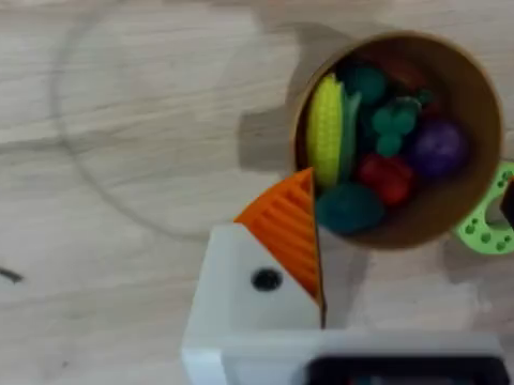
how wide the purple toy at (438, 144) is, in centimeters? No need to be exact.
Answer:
Around 4 centimeters.
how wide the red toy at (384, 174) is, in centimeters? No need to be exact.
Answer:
Around 3 centimeters.
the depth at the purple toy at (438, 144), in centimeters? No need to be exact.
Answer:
Around 26 centimeters.
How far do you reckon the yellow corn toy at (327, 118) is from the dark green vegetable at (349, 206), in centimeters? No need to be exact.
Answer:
Around 7 centimeters.
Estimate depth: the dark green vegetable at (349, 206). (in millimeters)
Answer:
Around 275 millimeters.
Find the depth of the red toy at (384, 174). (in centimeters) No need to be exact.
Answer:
Around 29 centimeters.
